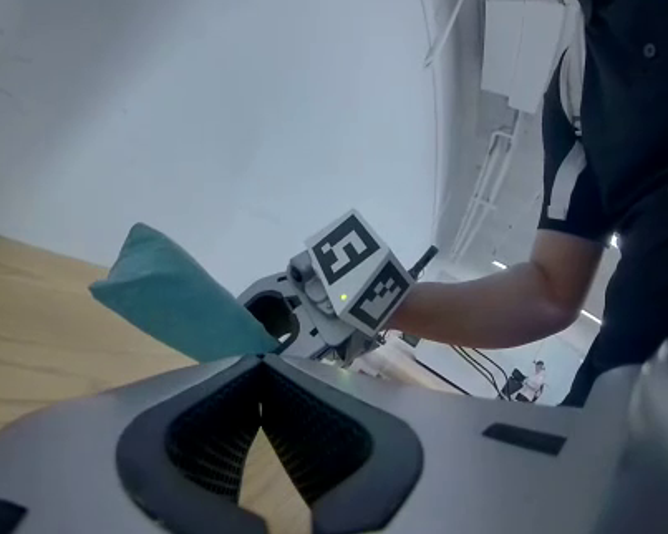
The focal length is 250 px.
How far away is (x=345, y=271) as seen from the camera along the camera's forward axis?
0.688ft

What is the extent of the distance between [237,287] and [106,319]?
0.42m

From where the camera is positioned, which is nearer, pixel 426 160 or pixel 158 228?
pixel 158 228

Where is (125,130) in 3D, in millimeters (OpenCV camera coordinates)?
(-295, -198, 244)

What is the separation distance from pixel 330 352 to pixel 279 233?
517 millimetres

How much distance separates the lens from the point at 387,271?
0.20 m

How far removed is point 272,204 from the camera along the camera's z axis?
0.60 m

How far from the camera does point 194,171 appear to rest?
0.38m

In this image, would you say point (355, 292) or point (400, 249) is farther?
point (400, 249)

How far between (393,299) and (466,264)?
7008 millimetres

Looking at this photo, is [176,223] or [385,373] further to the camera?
[385,373]

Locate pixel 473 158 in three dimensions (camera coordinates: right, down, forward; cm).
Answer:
(205.5, -144.6, 335.6)

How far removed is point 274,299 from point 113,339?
198 mm

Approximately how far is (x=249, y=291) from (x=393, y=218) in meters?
1.44

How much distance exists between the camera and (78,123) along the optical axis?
18.4 centimetres

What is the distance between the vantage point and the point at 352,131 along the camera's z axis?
2.488 feet

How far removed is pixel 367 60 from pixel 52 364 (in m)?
0.98

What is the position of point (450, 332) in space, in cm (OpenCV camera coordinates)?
(13.4, 7.6, 29.3)

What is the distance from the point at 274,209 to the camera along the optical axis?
621 mm

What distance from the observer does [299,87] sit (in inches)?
19.18

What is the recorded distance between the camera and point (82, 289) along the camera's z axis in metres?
0.23

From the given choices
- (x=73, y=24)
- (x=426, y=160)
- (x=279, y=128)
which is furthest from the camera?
(x=426, y=160)

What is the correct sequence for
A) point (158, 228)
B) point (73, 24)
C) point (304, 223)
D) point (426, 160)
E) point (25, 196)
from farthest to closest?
point (426, 160)
point (304, 223)
point (158, 228)
point (25, 196)
point (73, 24)
